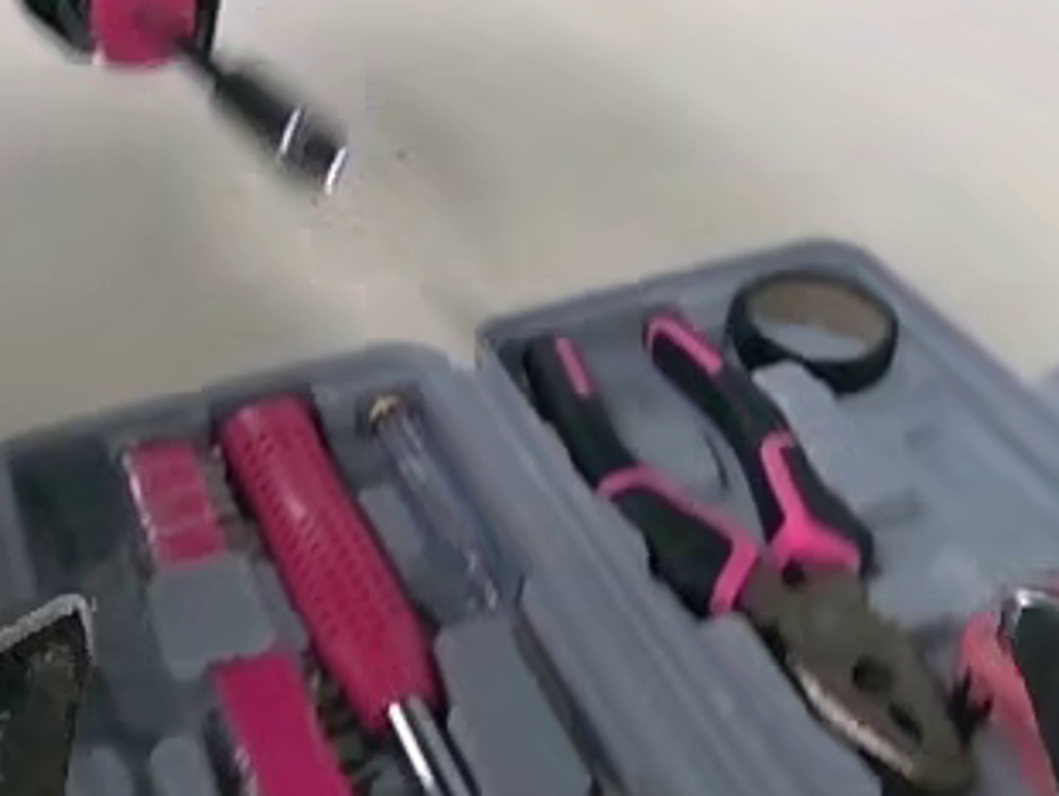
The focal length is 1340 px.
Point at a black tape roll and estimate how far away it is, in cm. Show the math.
Position in the image: (818, 319)
Opposite edges: (733, 305), (892, 347)
Size in pixels = √((892 - 733)² + (347 - 305)²) = 164 px
Real size ≈ 4.2 cm
Depth = focal length · real size / size in pixels = 1340 · 4.2 / 164 = 34.3 cm
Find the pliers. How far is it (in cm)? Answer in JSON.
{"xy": [787, 575], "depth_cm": 28.7}
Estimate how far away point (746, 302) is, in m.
0.35
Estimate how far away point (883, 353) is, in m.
0.34
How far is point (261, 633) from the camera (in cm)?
27.8
